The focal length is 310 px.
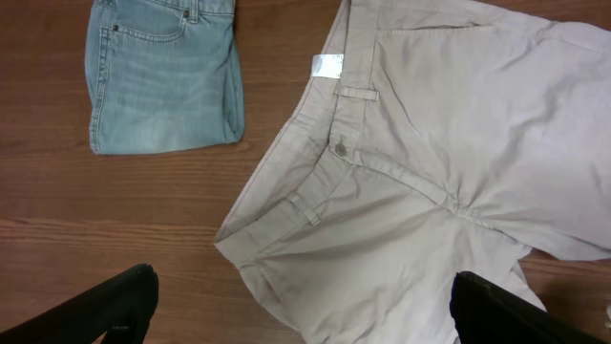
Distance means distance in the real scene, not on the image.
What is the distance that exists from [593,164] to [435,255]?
0.238 m

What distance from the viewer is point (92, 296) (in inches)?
2.77

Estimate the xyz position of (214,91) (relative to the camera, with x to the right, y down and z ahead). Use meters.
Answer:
(-0.122, -0.107, 0.407)

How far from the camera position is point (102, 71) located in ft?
1.446

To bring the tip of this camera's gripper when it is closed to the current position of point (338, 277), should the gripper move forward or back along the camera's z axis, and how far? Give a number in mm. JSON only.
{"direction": "forward", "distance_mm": 325}

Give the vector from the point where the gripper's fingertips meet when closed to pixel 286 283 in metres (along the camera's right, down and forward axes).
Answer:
(-0.026, 0.118, 0.330)

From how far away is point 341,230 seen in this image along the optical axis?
16.74 inches

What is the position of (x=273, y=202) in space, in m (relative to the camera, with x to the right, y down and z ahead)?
(-0.047, 0.041, 0.438)

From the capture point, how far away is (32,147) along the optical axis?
1.570 ft

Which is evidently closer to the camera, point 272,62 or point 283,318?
point 283,318

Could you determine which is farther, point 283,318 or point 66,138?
point 66,138

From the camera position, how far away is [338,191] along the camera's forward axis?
1.412ft

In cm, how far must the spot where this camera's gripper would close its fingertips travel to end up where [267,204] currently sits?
34.7

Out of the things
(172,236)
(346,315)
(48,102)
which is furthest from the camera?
(48,102)

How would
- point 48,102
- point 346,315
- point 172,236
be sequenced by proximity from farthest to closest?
point 48,102
point 172,236
point 346,315

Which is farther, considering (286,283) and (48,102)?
(48,102)

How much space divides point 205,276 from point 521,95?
0.504 metres

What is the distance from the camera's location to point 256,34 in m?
0.461

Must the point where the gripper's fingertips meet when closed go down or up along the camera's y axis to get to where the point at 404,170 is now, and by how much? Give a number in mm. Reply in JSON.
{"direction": "up", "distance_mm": 37}

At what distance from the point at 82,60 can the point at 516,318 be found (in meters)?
0.613

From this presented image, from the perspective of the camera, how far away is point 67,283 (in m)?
0.455

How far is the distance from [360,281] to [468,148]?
23.2 cm

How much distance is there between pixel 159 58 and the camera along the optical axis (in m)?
0.442

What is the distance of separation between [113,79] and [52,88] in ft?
0.435

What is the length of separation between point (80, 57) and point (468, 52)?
1.920 ft

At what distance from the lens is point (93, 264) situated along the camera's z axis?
45.4cm

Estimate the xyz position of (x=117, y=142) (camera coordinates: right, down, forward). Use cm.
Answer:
(-27.1, -4.3, 44.1)
